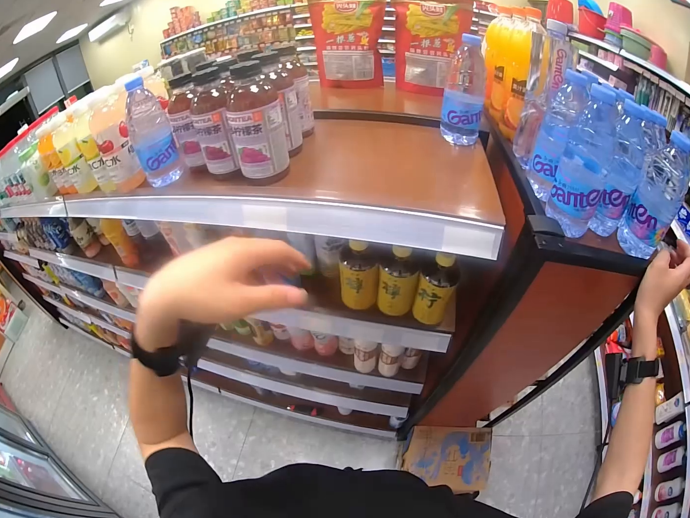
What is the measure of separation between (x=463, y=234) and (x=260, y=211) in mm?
258

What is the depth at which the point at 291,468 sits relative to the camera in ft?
1.289

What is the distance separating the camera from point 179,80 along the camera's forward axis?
0.353 meters

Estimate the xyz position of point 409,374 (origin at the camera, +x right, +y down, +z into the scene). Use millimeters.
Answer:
(188, 329, 809)

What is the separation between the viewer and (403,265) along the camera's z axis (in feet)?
1.579

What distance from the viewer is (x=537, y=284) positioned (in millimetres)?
322

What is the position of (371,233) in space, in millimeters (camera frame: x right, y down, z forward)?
(32, -30, 356)

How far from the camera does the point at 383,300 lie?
52.9cm

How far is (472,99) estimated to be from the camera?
411mm

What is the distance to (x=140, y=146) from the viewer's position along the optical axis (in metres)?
0.371

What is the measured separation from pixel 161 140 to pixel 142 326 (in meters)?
0.323

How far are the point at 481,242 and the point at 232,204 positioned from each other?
1.089 feet

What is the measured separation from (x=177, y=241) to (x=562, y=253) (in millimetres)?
662

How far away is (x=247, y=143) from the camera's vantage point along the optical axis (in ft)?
1.147

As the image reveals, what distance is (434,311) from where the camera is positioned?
501mm

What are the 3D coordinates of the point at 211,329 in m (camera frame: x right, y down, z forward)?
(-0.147, 0.077, 0.304)

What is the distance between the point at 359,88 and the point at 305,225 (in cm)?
53.0
